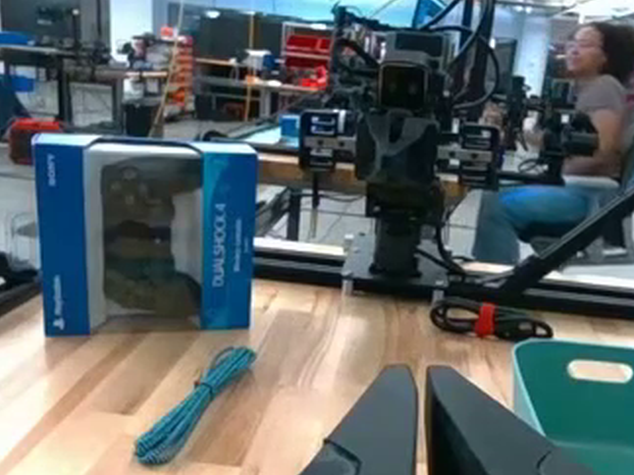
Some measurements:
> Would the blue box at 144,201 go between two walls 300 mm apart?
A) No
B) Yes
B)
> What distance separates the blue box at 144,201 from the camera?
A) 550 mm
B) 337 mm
A)
